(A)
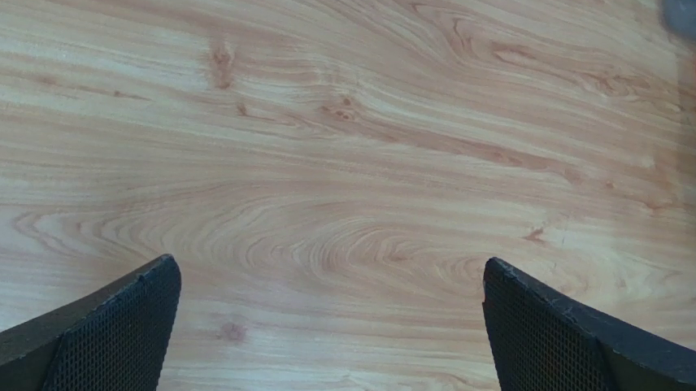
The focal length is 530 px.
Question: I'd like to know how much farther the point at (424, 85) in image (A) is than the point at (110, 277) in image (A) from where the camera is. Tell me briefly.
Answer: By about 12.5 centimeters.

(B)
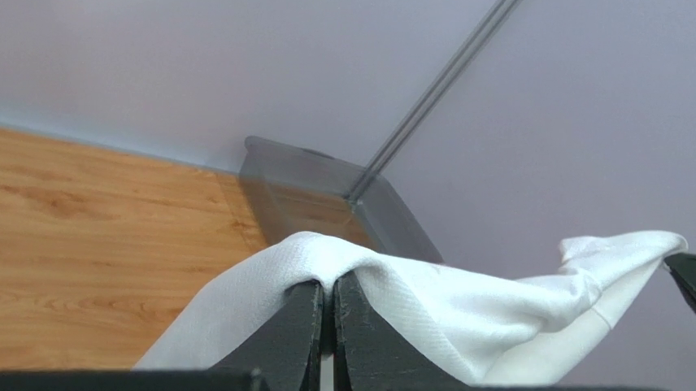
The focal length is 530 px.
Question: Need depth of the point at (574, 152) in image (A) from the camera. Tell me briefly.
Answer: About 48.0 centimeters.

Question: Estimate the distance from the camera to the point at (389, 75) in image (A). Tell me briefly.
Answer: Somewhere near 40.3 centimeters.

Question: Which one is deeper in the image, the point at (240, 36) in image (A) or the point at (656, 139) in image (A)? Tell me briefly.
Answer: I'd go with the point at (656, 139) in image (A).

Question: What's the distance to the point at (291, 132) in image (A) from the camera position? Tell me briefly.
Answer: It's 35.7 centimeters away.

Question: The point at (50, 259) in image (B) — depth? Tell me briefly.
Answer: Somewhere near 65.1 centimeters.

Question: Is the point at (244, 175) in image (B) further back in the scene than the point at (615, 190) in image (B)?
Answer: Yes

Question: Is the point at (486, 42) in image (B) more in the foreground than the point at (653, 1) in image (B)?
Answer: No

